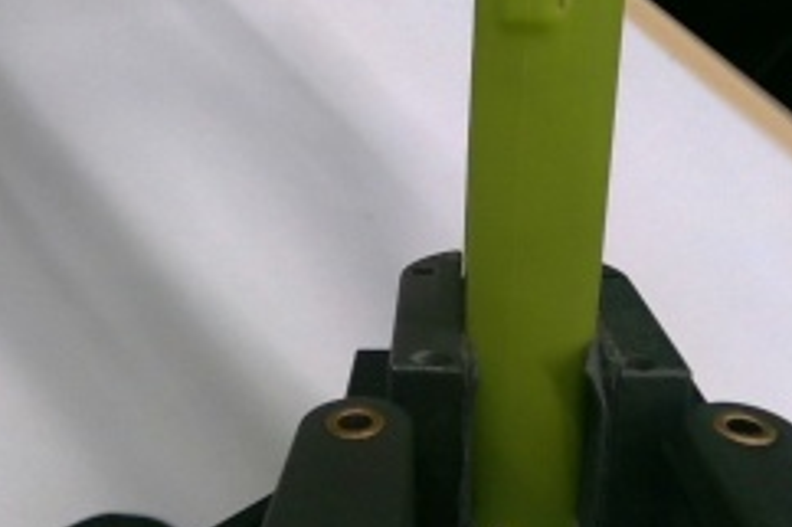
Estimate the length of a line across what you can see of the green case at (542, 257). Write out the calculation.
Physical span ~ 1.4 cm
Opposite edges: (467, 254), (601, 261)
Span in pixels = sqrt((601 - 467)**2 + (261 - 254)**2) = 134 px
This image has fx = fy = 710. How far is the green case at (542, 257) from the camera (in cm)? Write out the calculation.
Distance = focal length * physical span / span in pixels = 710 * 1.4 / 134 = 7.4 cm
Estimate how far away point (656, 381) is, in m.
0.072
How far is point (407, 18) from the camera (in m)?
0.314
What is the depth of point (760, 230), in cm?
31.5
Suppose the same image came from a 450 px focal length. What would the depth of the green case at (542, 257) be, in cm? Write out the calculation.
Distance = focal length * physical span / span in pixels = 450 * 1.4 / 134 = 4.7 cm
